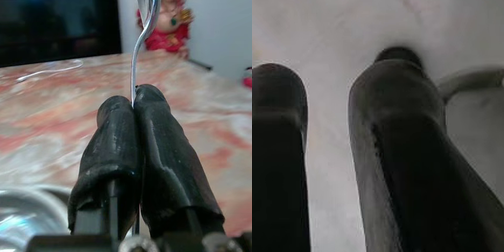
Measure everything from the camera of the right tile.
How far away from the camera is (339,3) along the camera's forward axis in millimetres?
572

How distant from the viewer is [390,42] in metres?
0.587

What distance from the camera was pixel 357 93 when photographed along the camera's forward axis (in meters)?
0.095

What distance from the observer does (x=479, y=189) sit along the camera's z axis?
0.234ft

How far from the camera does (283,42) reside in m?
0.579

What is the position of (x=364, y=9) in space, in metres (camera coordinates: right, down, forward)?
(-0.017, -0.142, 0.576)

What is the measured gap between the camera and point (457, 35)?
1.935ft

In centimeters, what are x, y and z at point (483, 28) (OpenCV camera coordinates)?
(12.5, -11.8, 59.0)

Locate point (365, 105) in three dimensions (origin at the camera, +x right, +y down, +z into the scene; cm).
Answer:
(-0.2, -0.4, 8.6)

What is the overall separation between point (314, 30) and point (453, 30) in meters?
0.169

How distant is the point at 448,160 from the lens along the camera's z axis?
7.1 cm

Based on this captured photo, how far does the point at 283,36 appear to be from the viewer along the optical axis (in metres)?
0.577

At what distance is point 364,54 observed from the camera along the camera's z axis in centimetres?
58.8
